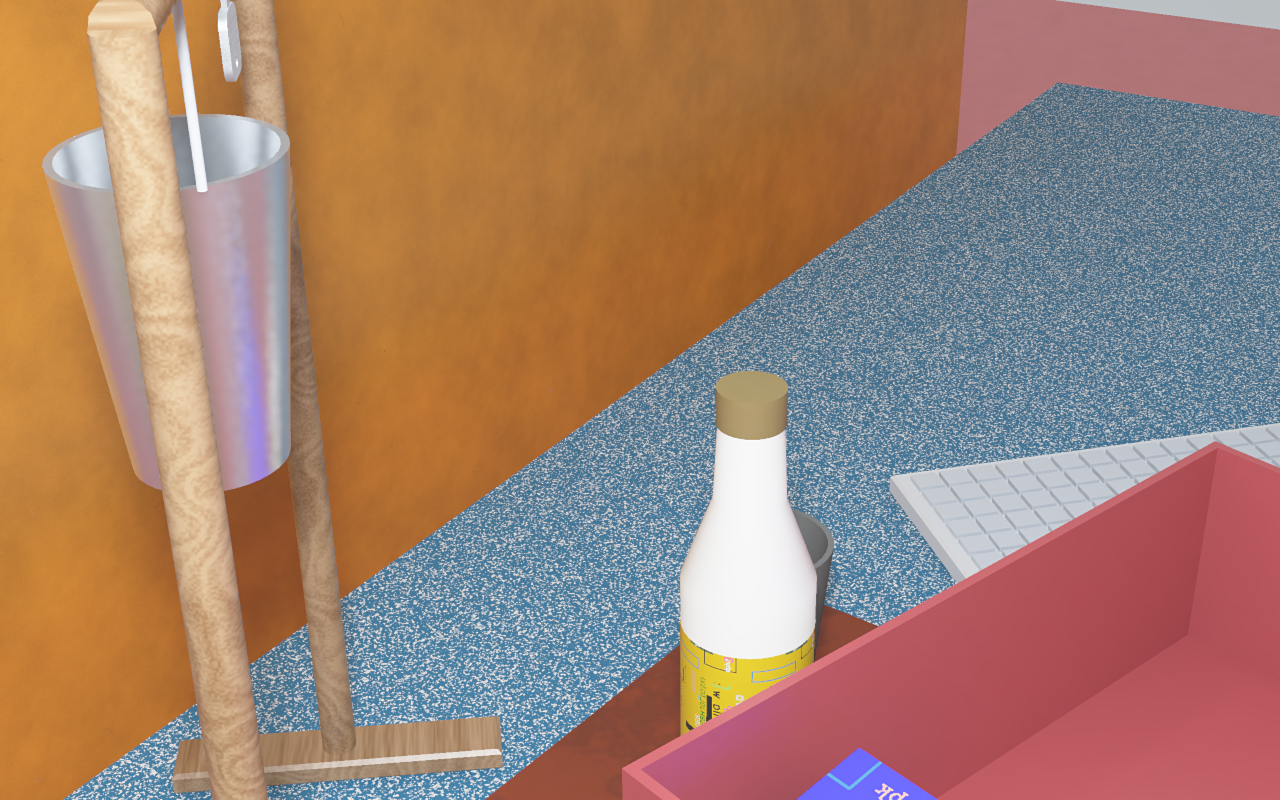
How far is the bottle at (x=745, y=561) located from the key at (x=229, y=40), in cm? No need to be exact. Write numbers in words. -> Thirty centimetres
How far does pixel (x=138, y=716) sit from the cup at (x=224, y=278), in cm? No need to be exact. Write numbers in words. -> Fifty-seven centimetres
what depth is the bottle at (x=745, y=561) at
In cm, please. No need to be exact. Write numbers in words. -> Seventy-three centimetres
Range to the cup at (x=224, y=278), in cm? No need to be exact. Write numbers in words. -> Fifty-five centimetres
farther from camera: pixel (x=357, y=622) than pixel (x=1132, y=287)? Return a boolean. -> False
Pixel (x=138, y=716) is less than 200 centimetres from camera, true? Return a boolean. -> True
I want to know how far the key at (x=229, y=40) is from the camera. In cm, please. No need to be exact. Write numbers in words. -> Sixty-one centimetres
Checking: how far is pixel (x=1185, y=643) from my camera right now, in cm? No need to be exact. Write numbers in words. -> Ninety-three centimetres
